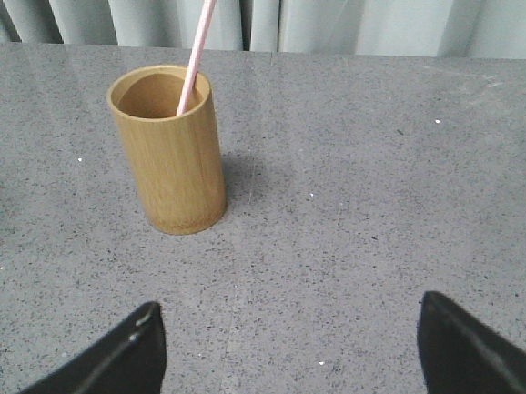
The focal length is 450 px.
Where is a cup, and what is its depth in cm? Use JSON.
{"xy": [173, 152], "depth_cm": 34.1}
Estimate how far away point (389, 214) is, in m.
0.439
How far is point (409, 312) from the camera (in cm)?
36.3
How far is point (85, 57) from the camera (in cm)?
64.4
